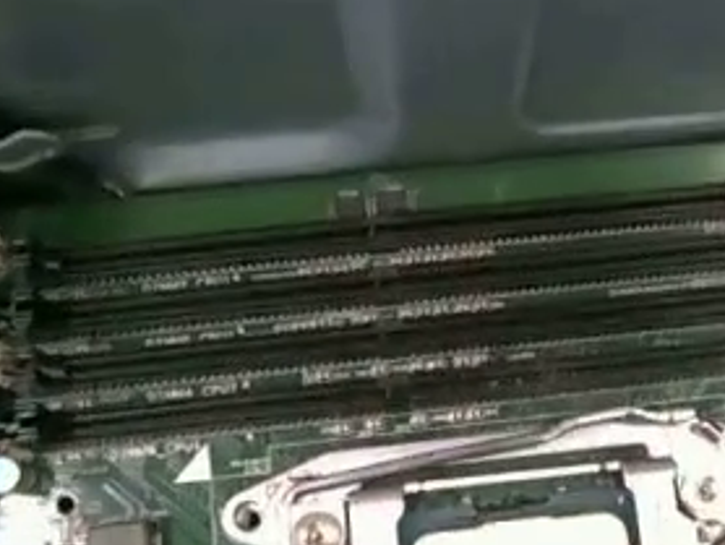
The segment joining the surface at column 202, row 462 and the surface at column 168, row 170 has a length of 5.5 cm.
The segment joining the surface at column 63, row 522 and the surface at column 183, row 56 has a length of 8.5 cm.
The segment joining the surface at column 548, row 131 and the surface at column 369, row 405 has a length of 6.1 cm.
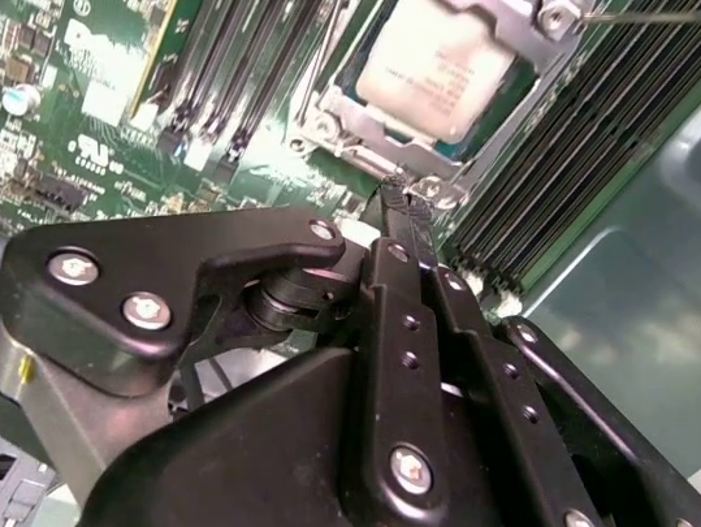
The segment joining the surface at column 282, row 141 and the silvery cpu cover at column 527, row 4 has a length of 9.3 cm.
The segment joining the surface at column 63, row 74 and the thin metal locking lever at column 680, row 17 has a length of 19.0 cm.
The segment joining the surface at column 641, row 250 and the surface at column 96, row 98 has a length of 20.2 cm.
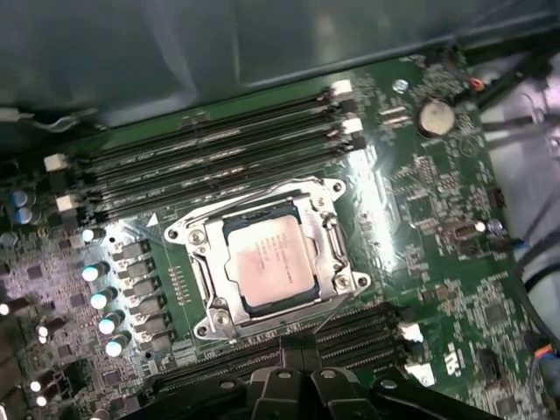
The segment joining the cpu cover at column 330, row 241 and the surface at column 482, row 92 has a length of 13.7 cm.
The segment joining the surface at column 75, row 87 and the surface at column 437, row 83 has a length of 18.8 cm.
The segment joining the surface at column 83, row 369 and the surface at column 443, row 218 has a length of 21.9 cm.
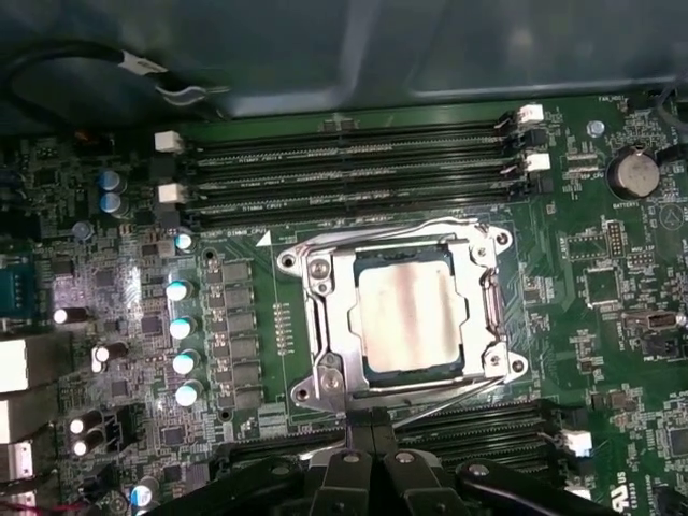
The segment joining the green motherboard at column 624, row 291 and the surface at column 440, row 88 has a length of 12.4 cm.
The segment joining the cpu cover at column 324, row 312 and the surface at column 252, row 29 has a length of 10.4 cm.
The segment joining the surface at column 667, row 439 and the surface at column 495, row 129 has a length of 16.0 cm.
